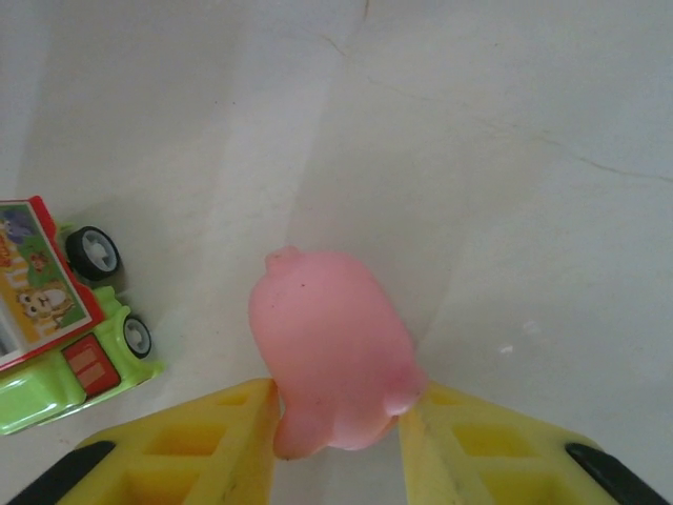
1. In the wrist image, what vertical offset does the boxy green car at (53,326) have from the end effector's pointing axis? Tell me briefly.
I'd say 2.5 cm up.
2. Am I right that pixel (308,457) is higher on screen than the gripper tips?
No.
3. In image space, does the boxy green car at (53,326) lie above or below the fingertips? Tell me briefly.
In the photo, the boxy green car at (53,326) is above the fingertips.
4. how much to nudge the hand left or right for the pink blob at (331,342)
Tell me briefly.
Close to 0.2 cm to the left.
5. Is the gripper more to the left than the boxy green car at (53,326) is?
No.
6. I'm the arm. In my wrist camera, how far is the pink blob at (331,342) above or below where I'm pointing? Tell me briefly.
Shift 1.6 cm up to line up.
